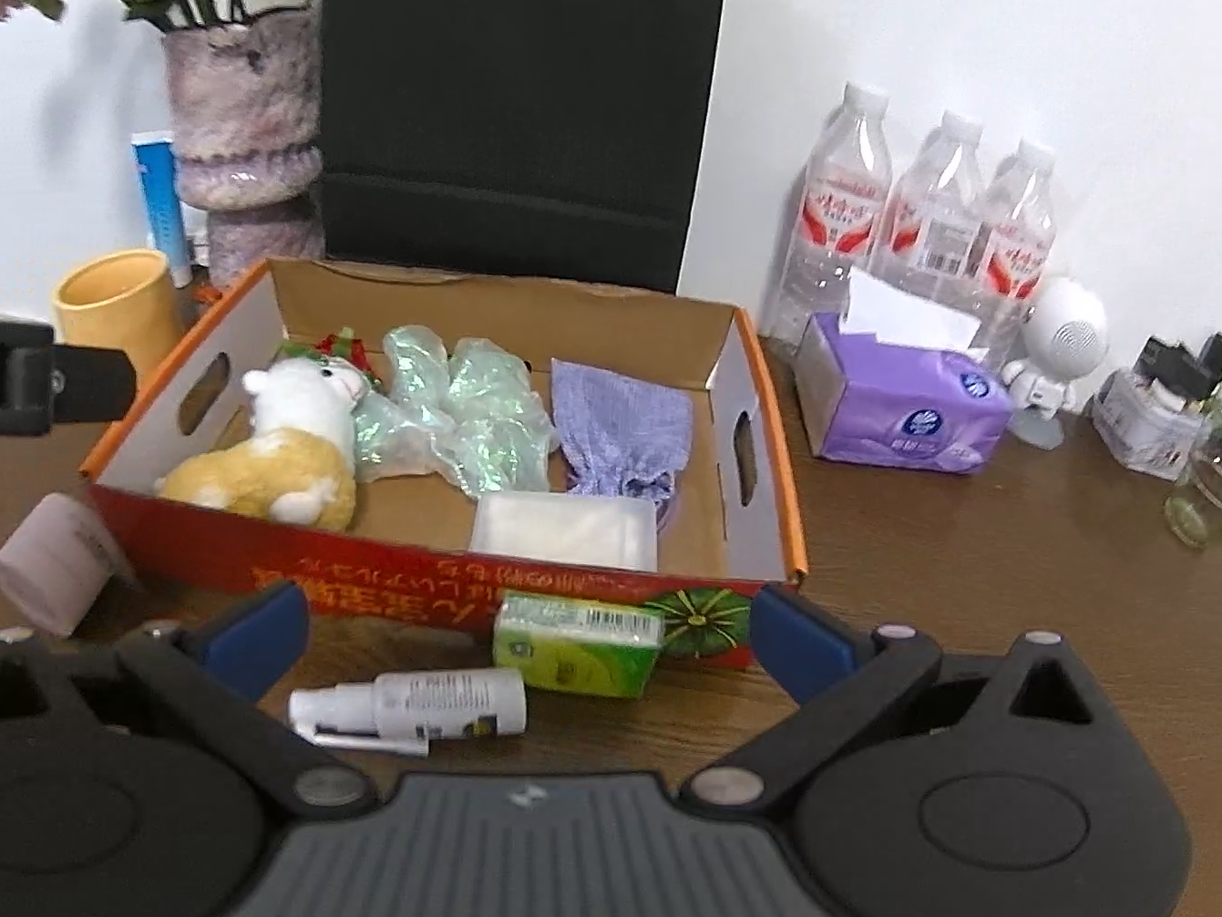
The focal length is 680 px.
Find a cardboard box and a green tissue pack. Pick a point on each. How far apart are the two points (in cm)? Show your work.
Cardboard box: at (438, 581), depth ≈ 27.0 cm
Green tissue pack: at (575, 643), depth ≈ 25.5 cm
Difference in the image plane ≈ 5.9 cm
Depth difference = 27.0 - 25.5 = 1.5 cm
Distance = √(difference in the image plane² + depth difference²) = √(5.9² + 1.5²) = 6.1 cm
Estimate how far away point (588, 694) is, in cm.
28.4
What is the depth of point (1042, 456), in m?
0.43
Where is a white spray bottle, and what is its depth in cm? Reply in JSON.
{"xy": [410, 708], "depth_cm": 24.8}
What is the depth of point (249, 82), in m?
0.41
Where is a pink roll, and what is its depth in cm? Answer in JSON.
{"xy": [51, 571], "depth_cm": 25.4}
